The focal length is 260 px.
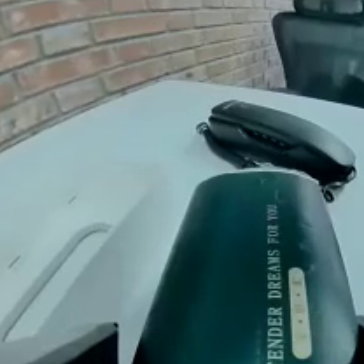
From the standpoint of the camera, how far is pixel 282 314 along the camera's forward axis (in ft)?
0.252

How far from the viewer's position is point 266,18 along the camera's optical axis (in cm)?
108.3

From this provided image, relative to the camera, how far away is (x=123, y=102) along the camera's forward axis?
23.18 inches

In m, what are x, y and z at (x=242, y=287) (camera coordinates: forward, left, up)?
(0.088, -0.021, -0.038)

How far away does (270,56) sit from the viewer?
1.212 metres

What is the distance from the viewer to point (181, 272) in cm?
10.3

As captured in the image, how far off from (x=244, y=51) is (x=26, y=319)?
1119mm

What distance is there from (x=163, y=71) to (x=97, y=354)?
747mm

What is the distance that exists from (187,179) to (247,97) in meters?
0.313

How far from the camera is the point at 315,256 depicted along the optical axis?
0.090m

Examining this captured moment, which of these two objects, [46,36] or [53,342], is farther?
[46,36]

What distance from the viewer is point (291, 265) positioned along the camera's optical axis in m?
0.089

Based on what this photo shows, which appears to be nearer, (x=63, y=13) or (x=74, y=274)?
(x=74, y=274)

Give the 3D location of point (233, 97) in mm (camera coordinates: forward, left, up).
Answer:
(531, -104, 179)

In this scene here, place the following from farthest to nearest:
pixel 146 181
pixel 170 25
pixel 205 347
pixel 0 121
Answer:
pixel 170 25
pixel 0 121
pixel 146 181
pixel 205 347

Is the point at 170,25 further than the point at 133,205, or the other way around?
the point at 170,25

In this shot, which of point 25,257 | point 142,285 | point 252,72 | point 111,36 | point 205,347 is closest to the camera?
point 205,347

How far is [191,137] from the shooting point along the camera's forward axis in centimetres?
39.2

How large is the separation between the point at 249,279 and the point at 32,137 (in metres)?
0.533

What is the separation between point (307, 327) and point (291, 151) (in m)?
0.215

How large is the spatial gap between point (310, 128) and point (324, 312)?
232 mm

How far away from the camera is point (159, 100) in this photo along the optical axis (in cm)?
56.6

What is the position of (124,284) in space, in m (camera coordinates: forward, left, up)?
(0.199, 0.046, -0.079)
